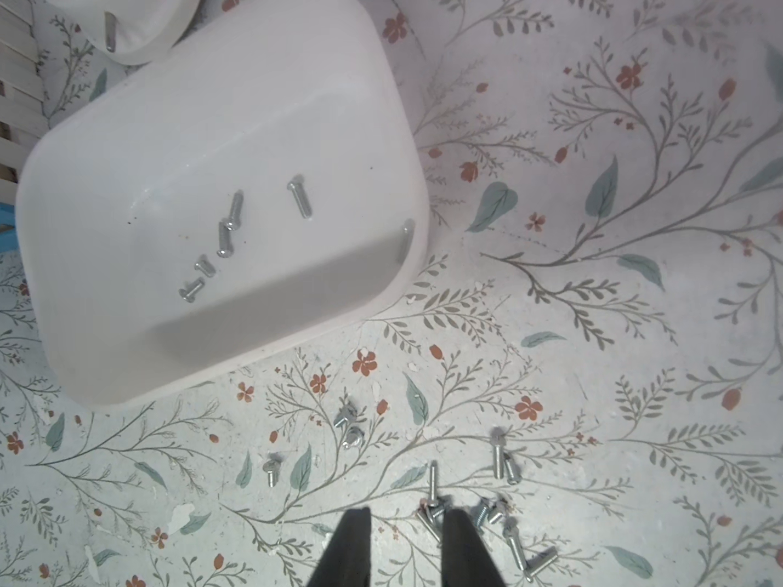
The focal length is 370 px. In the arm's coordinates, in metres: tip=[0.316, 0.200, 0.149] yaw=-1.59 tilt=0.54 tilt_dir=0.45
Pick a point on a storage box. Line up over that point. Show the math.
Storage box: at (223, 113)
Spot straight below the gripper: (464, 412)
Offset right in the image ≈ -0.152 m
Offset up in the image ≈ 0.178 m
Image right, in the arm's axes = (cos(yaw), sin(yaw)) = (cos(-1.59), sin(-1.59)) = (-0.019, -1.000)
Image up, in the arm's axes = (-sin(yaw), cos(yaw)) = (1.000, -0.019)
Move = offset right · image right + offset up · image up = -0.152 · (-0.019, -1.000) + 0.178 · (1.000, -0.019) = (0.181, 0.149) m
Goal = tip + move = (0.316, 0.200) + (0.181, 0.149) = (0.497, 0.349) m
Length of the move = √(0.181² + 0.149²) = 0.234 m
Lined up before the move (within 0.02 m)? 0.234 ≥ 0.02, so no
